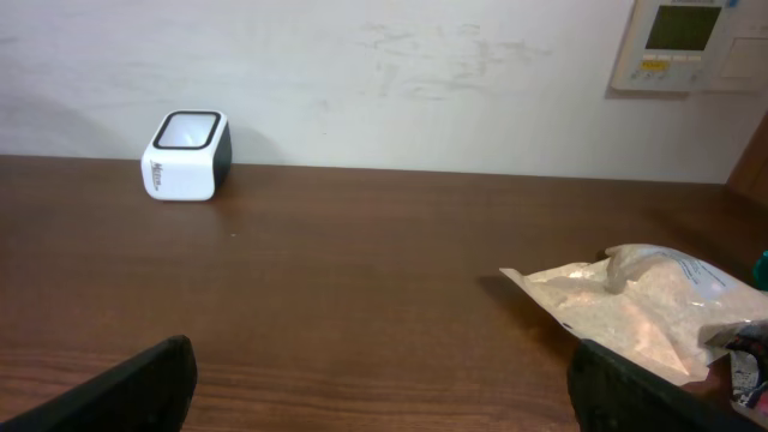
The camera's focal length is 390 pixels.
How far left/right must the TCP travel to sit in line with the bag located at x=649, y=299? (in m) Answer: 0.23 meters to the right.
Give me the range from the camera to the bag located at x=649, y=299. (in m) Answer: ~0.33 meters.
